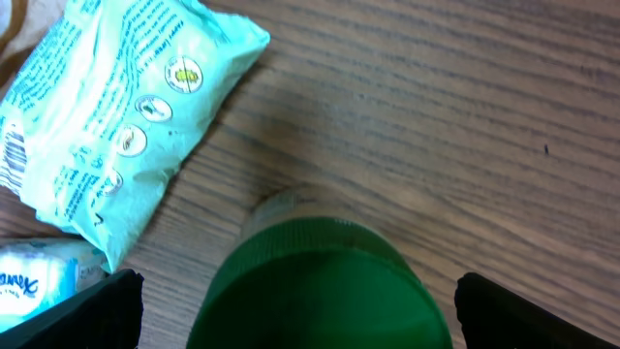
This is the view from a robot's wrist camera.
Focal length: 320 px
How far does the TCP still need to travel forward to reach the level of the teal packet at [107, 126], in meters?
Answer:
0.047 meters
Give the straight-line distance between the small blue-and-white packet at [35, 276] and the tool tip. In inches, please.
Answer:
4.5 inches
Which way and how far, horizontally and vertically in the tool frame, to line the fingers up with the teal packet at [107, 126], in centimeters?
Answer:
7.9 centimeters left / 3.7 centimeters up
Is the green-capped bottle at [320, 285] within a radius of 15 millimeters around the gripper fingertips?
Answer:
no
